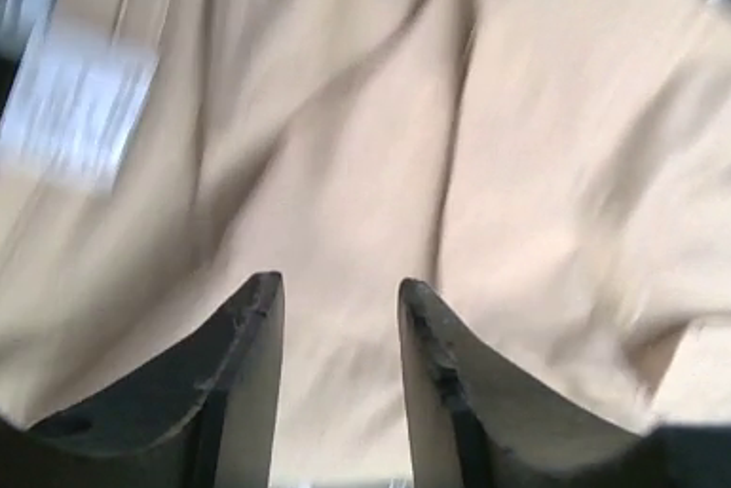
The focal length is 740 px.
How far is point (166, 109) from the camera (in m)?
0.19
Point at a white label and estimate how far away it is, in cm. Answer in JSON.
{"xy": [78, 90], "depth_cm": 17.4}
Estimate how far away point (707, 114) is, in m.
0.32
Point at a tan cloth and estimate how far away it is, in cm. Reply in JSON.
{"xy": [430, 75], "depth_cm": 23.4}
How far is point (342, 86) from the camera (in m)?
0.22
